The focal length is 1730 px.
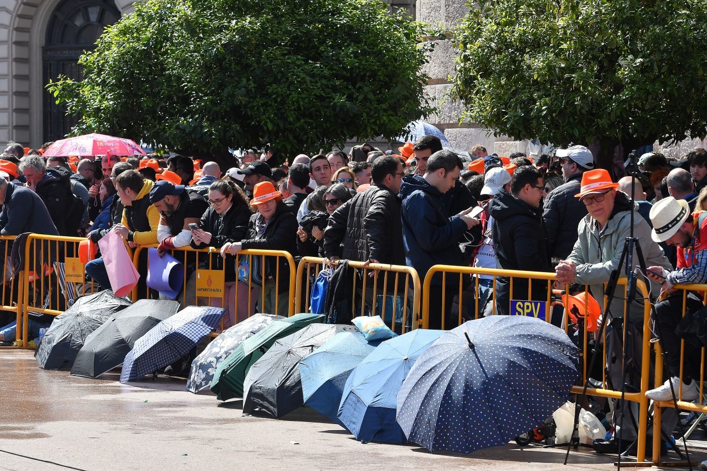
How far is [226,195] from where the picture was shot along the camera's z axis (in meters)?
15.5

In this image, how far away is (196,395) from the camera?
13908 millimetres

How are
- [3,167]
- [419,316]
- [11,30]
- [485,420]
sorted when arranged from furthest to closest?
[11,30] > [3,167] > [419,316] > [485,420]

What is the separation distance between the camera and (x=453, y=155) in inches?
500

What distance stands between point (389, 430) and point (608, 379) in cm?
143

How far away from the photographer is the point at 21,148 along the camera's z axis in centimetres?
2818

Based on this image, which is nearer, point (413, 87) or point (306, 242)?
point (306, 242)

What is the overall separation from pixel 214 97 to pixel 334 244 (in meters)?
10.1

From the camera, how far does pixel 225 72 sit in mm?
23685

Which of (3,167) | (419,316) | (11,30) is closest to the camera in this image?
(419,316)

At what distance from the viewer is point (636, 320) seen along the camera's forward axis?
1086cm

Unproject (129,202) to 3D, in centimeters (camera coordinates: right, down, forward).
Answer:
(-214, -32, 1647)

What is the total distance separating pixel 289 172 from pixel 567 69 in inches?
146

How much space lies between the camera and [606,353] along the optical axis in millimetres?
10816

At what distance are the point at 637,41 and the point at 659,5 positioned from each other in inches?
17.7

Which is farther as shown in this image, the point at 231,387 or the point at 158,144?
the point at 158,144

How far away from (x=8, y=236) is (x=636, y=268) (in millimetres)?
9698

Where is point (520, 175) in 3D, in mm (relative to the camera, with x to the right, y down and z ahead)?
(1190, -425, 12325)

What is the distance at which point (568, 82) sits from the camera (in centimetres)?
1877

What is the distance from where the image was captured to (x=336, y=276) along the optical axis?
1321cm

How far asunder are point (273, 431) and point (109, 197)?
7.62 meters

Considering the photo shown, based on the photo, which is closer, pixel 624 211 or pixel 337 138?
pixel 624 211

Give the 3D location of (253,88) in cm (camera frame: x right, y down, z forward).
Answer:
(-135, -198, 2334)
